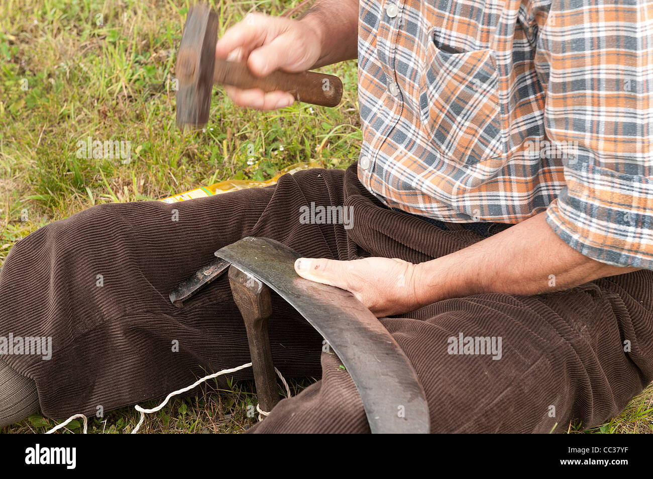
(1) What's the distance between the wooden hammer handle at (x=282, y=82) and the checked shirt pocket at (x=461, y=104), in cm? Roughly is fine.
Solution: Approximately 24 cm.
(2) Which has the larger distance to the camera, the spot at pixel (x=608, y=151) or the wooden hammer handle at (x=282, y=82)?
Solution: I'd go with the wooden hammer handle at (x=282, y=82).
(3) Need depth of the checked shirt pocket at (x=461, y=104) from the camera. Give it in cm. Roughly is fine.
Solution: 96 cm, roughly.
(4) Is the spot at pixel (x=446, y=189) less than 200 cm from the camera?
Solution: Yes
